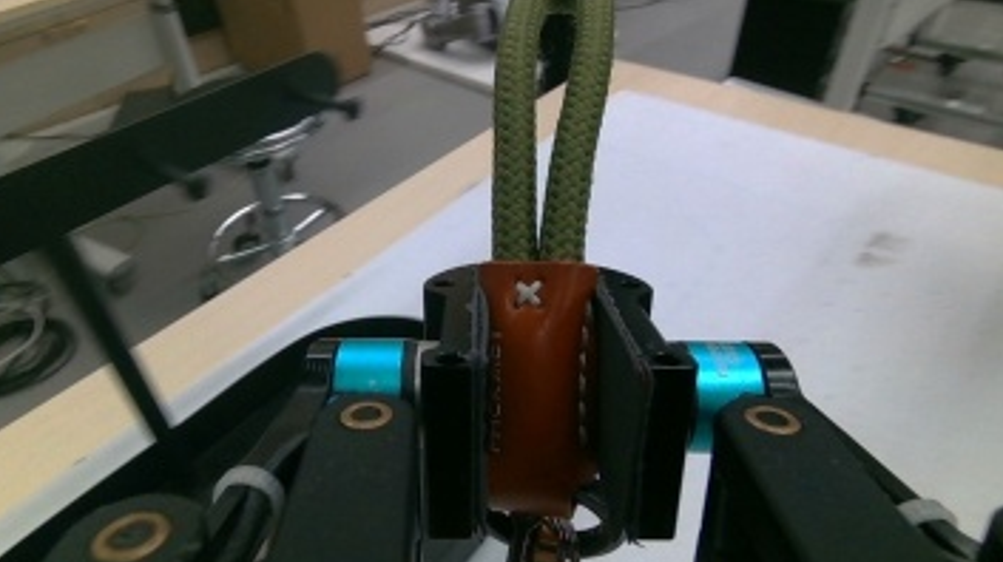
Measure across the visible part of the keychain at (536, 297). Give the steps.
Actual size: about 1.6 cm
Opposite edges: (483, 295), (588, 300)
Apparent size = sqrt((588 - 483)^2 + (300 - 295)^2) = 105 px
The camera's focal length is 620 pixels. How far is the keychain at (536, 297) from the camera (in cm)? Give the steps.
Distance from the camera = focal length * actual size / apparent size = 620 * 1.6 / 105 = 9.4 cm
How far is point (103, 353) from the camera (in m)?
0.247
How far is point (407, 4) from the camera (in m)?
2.955
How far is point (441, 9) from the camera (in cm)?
252.6
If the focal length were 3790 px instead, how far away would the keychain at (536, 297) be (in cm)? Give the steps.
Distance from the camera = focal length * actual size / apparent size = 3790 * 1.6 / 105 = 57.8 cm
